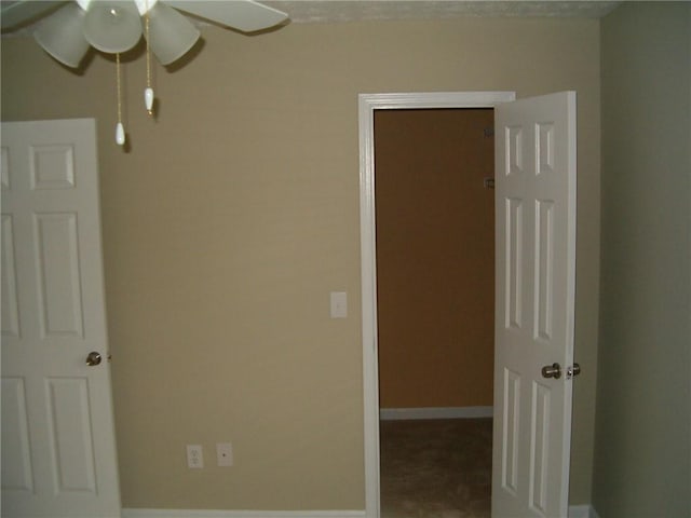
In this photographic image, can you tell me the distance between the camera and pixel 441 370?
397cm

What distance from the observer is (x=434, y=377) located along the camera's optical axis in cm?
397

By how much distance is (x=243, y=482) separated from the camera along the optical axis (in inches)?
107

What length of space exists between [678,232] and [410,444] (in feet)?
7.57

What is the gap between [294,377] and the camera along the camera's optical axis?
268cm

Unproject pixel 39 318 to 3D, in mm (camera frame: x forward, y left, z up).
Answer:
(2592, 1496, -293)

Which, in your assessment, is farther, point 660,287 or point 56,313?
point 56,313

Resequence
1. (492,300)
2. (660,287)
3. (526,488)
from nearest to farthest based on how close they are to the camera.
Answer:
(660,287), (526,488), (492,300)

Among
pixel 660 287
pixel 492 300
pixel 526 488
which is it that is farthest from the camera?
pixel 492 300

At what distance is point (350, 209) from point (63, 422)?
1779mm

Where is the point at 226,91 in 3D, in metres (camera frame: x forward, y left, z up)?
(2.55, 0.57, 0.81)

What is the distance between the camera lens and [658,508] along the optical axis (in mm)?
2061

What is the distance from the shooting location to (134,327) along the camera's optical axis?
2.68 meters

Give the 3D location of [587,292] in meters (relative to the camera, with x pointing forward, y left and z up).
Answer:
(2.59, -1.18, -0.17)

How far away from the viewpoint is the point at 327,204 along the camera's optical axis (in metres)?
2.59

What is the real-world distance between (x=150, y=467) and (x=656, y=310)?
2.48 meters

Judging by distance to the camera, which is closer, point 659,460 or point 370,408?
point 659,460

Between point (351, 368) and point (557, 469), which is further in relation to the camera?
point (351, 368)

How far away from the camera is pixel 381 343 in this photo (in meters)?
3.95

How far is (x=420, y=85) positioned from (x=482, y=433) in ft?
8.10

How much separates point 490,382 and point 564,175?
7.44 feet

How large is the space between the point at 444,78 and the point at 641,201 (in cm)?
103

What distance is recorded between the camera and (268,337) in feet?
8.73
